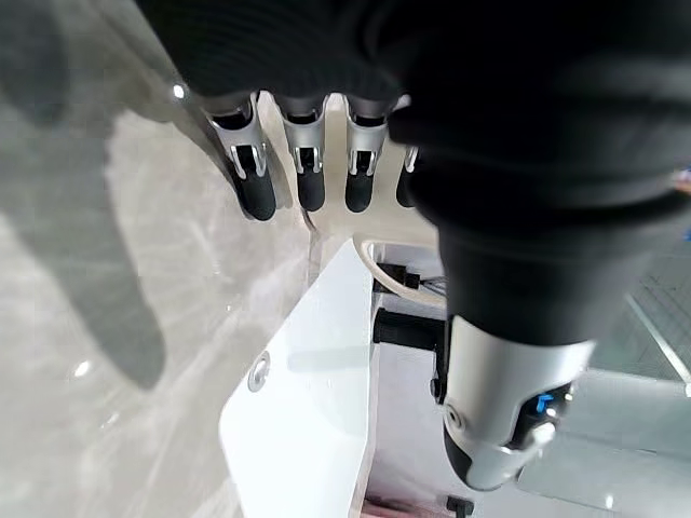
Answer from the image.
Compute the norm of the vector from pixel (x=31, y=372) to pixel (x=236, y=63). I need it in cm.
9.1 cm
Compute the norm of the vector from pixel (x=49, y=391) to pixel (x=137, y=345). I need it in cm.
2.8 cm
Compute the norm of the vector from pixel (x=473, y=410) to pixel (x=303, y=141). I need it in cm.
11.3 cm
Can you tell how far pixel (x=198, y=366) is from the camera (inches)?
5.8 in
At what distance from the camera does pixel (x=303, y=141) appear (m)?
0.134 m
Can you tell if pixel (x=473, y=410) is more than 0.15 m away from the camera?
No
